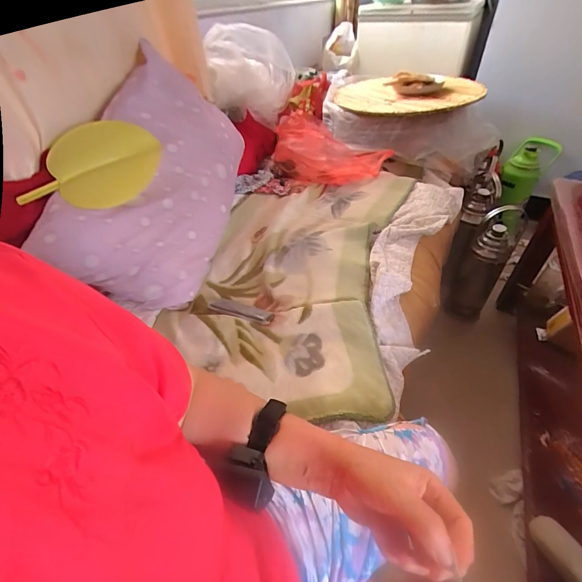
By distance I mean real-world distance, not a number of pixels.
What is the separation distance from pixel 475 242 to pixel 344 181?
46.1 cm

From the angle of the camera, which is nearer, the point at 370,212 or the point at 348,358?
the point at 348,358

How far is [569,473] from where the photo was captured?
721 mm

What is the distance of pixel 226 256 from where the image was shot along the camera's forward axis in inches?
34.35

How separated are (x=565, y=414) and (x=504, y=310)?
51.5 centimetres

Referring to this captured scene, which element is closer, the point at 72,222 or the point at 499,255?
the point at 72,222

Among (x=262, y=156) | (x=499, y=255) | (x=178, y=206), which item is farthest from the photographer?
(x=262, y=156)

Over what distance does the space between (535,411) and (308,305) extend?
673 mm

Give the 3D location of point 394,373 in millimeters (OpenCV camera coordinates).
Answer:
(198, 156, 635)

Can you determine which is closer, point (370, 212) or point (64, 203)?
point (64, 203)

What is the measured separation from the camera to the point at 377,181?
1021 millimetres

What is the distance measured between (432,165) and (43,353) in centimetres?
127.0

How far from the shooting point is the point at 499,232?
3.332 feet

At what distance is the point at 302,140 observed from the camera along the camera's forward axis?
1.09 m

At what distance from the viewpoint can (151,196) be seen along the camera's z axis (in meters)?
0.75

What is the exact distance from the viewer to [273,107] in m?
1.15

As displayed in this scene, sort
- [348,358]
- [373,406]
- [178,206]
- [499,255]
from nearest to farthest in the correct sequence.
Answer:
[373,406] < [348,358] < [178,206] < [499,255]

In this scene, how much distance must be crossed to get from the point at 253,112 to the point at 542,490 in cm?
136.7

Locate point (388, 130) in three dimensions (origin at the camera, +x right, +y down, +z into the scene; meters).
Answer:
(0.341, -0.559, 1.161)

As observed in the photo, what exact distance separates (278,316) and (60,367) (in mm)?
531

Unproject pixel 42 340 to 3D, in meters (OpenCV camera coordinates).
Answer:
(-0.139, 0.028, 0.187)

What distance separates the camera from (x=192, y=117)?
0.88m

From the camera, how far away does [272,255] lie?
83.3 cm
